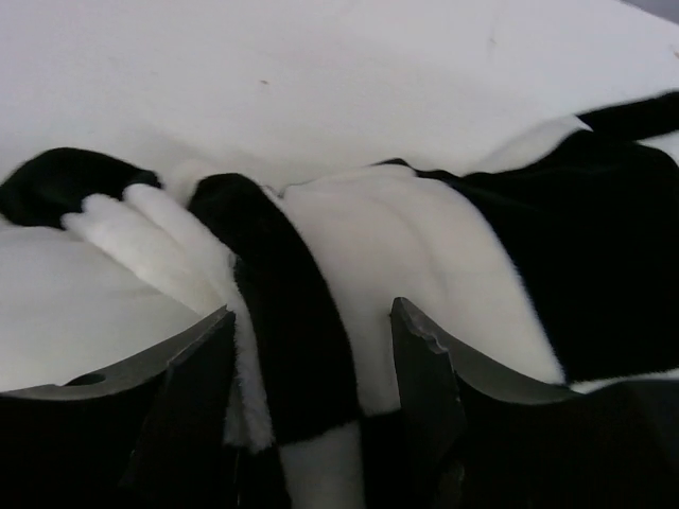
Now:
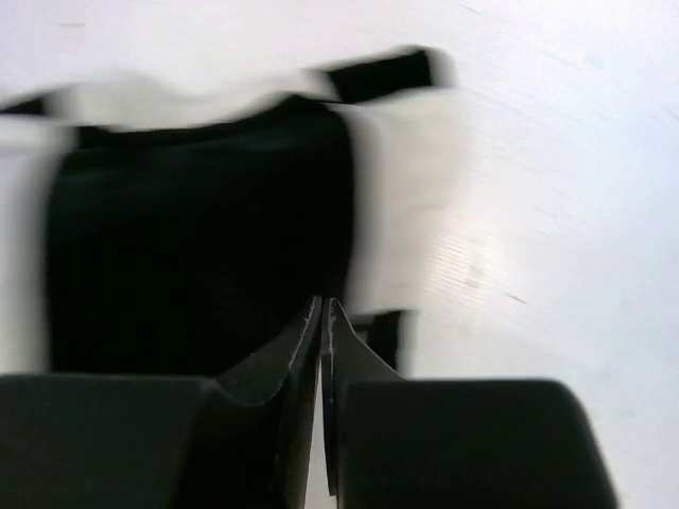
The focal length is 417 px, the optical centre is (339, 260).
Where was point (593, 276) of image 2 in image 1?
out of view
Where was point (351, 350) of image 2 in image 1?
on the gripper
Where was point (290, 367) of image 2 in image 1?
on the gripper
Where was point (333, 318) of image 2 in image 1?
on the gripper
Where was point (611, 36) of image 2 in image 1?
out of view
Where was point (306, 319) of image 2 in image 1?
on the gripper
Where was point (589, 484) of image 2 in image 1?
on the gripper
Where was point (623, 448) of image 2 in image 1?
out of view
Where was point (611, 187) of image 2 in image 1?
out of view
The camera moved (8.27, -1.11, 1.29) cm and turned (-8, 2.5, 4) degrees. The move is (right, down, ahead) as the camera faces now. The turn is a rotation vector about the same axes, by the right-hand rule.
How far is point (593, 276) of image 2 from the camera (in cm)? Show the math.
In image 1: out of view, so can't triangulate
Depth by eye ≈ 27.9 cm
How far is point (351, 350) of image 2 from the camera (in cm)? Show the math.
In image 1: it moves with the camera, so can't triangulate
Depth by eye ≈ 9.5 cm
